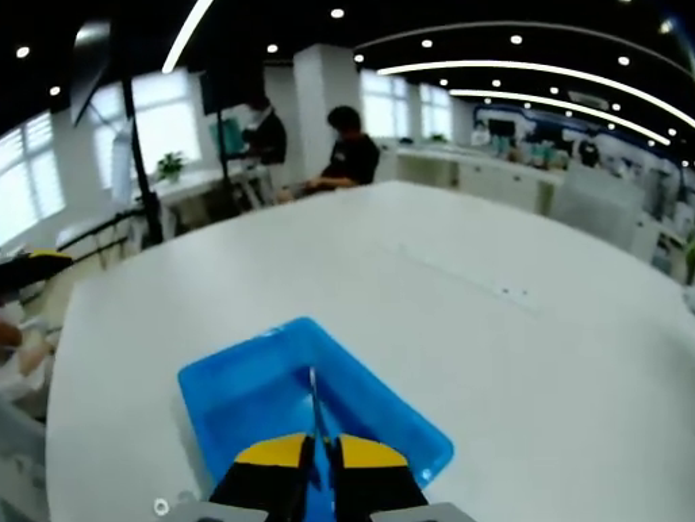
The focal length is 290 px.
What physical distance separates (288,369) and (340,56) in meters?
4.166

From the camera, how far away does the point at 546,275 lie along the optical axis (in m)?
0.427

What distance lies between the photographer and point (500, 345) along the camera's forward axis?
283 millimetres

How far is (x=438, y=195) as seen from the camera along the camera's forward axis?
3.100ft

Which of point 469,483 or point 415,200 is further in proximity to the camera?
point 415,200

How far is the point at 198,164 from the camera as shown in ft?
11.386

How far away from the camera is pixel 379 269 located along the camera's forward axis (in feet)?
1.480

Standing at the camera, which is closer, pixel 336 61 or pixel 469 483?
pixel 469 483

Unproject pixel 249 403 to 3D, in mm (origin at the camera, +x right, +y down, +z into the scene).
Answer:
(-83, 122, 214)

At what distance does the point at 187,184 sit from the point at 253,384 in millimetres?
2192

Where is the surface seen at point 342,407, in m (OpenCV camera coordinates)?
(-0.002, 0.118, 0.211)

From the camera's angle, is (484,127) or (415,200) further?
(484,127)

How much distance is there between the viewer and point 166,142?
3.088 meters

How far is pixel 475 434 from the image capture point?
18.8 cm

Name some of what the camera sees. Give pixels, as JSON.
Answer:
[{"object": "tweezers", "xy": [315, 410]}]

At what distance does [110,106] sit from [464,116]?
271.95 inches

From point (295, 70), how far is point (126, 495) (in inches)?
175.58

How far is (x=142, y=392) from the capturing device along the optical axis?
0.715 ft
